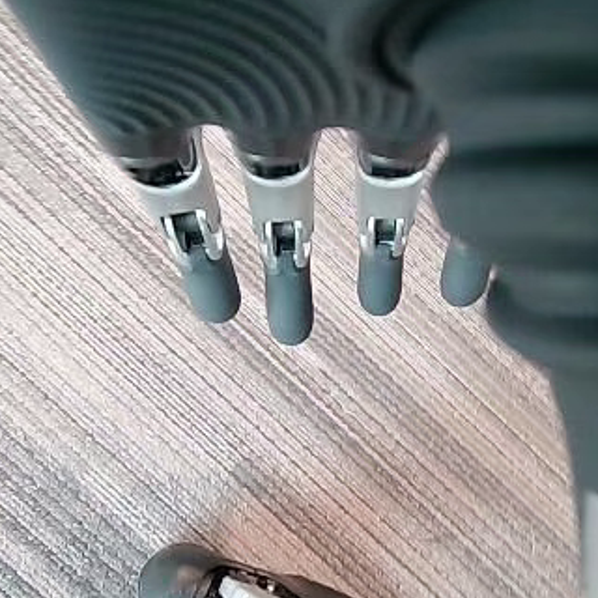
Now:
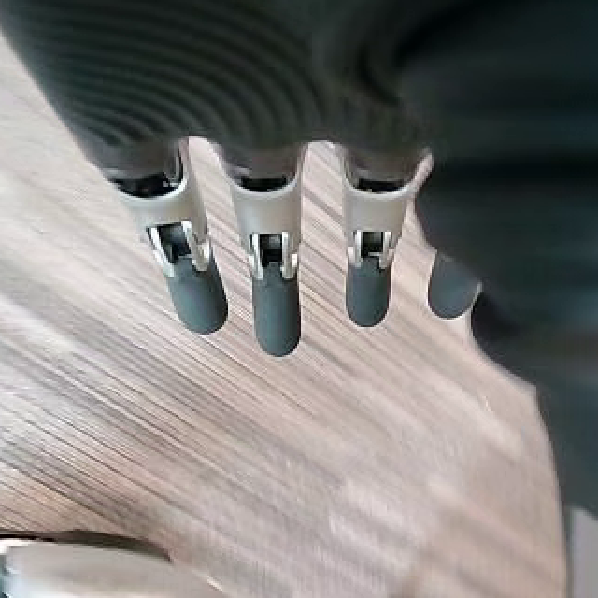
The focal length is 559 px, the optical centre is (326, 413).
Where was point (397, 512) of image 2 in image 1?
out of view
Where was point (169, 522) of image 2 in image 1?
[394, 583]
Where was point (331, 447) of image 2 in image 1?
hidden
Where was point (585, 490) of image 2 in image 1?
on the gripper
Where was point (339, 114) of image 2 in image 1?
on the gripper
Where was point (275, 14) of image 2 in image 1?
on the gripper
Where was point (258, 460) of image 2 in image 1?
[503, 530]
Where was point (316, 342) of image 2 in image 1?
hidden
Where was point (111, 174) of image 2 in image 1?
on the gripper
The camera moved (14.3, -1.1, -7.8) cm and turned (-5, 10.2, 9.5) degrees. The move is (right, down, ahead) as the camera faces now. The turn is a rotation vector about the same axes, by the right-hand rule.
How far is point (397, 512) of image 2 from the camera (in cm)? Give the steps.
Same point in image 1: out of view, so can't triangulate
Estimated depth ~ 63.0 cm
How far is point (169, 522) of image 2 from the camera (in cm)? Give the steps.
Same point in image 1: (394, 583)
Lens distortion: small
Corrected for the turn = (394, 583) rotated by (5, -10.2, -9.5) degrees = (316, 525)
Disparity in x = 316 - 169 = 147 px
Pixels from centre = 316 - 326 = -10 px
Depth = (focal length * move right - pixels from centre * move ahead) / disparity = (559 * 14.3 - (-10) * (-7.8)) / 147 = (7993.7 - 78) / 147 = 7915.7 / 147 = 53.8 cm
